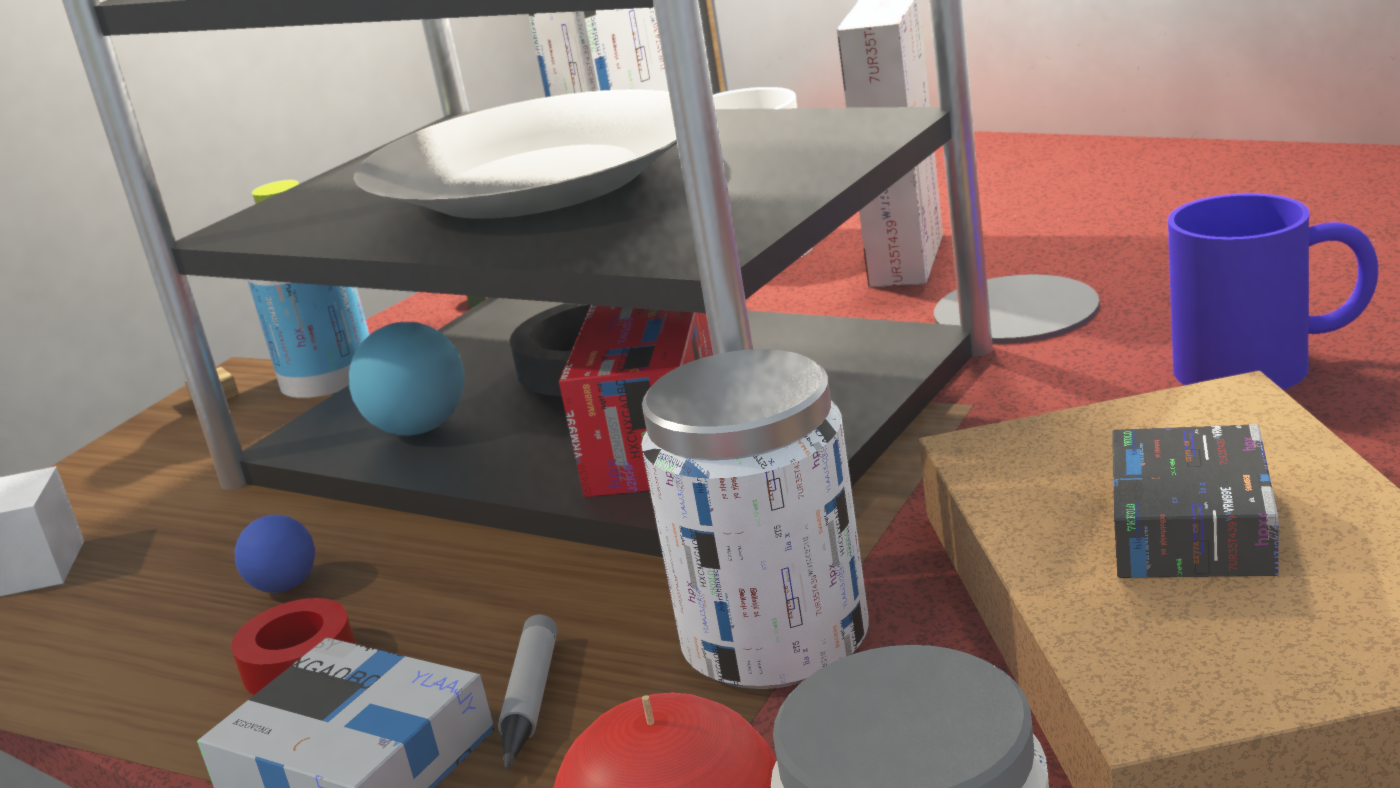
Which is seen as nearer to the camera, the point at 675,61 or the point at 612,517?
the point at 675,61

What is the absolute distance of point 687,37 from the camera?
612 mm

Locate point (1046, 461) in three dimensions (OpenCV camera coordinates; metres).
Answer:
(0.157, 0.031, 0.693)

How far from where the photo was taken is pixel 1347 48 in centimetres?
112.8

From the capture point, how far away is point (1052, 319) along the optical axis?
93.6 centimetres

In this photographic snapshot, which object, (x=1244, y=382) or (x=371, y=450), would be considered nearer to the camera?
(x=1244, y=382)

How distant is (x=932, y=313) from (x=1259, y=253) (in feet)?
0.811

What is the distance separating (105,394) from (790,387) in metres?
0.796

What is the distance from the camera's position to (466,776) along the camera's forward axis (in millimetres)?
623

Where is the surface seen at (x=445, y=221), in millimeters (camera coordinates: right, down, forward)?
(-136, -92, 816)

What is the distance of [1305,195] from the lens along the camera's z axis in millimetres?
1071

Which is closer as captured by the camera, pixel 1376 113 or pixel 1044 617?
pixel 1044 617

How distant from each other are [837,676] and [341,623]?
0.332 metres

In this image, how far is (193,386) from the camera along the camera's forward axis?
88.4 cm

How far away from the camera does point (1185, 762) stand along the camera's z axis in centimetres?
50.3

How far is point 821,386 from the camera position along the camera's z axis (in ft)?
2.010

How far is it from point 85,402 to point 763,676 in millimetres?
780
